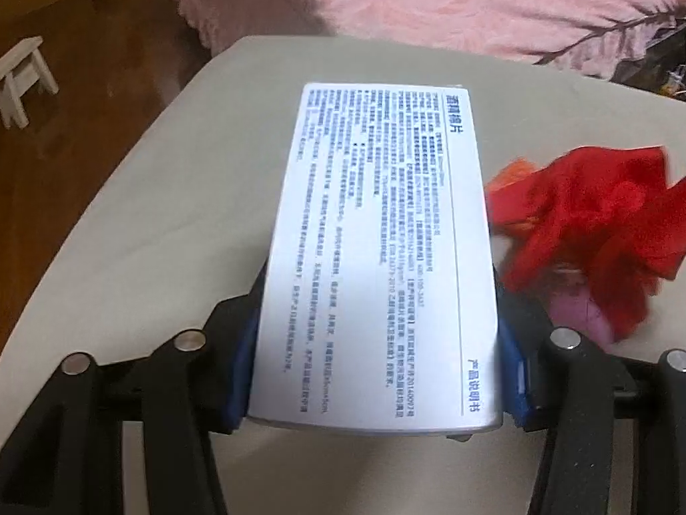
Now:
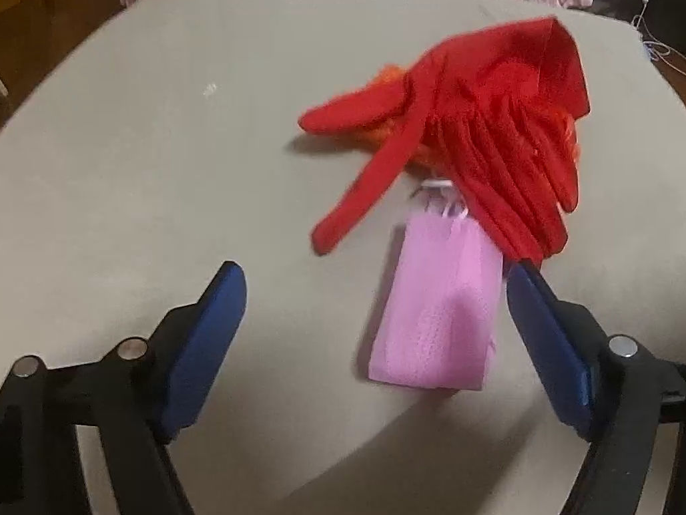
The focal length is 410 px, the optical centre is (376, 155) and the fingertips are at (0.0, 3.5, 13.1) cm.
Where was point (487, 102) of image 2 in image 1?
[612, 213]
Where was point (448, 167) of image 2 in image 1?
[578, 260]
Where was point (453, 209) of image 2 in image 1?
[576, 291]
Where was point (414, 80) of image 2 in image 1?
[556, 188]
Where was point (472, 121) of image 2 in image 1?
[599, 227]
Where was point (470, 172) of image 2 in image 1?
[593, 265]
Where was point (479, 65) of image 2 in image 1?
[605, 182]
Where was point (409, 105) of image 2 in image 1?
[551, 209]
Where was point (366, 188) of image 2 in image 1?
[521, 276]
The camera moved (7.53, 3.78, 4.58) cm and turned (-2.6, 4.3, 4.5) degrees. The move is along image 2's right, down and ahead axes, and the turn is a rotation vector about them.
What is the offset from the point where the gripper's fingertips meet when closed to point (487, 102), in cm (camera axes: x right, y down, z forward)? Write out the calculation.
Same point in image 1: (612, 213)
Lens distortion: too large to triangulate
Depth: about 18.0 cm
Right of the camera = (x - centre x) * depth / focal length = (487 - 376) * 18.0 / 410 = 4.9 cm
Down from the camera = (y - centre y) * depth / focal length = (102 - 155) * 18.0 / 410 = -2.3 cm
From the fingertips = (right, down, depth) - fingertips = (4.9, -2.3, 18.0) - (0.0, 3.5, 13.1) = (4.9, -5.8, 4.9) cm
Is that point where the fingertips would close? no
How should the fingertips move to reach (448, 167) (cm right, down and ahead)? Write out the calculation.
Same point in image 1: (578, 260)
Lens distortion: too large to triangulate
Depth: about 18.8 cm
Right of the camera = (x - centre x) * depth / focal length = (448 - 376) * 18.8 / 410 = 3.3 cm
Down from the camera = (y - centre y) * depth / focal length = (167 - 155) * 18.8 / 410 = 0.6 cm
From the fingertips = (right, down, depth) - fingertips = (3.3, 0.6, 18.8) - (0.0, 3.5, 13.1) = (3.3, -2.9, 5.7) cm
Is that point where the fingertips would close? no
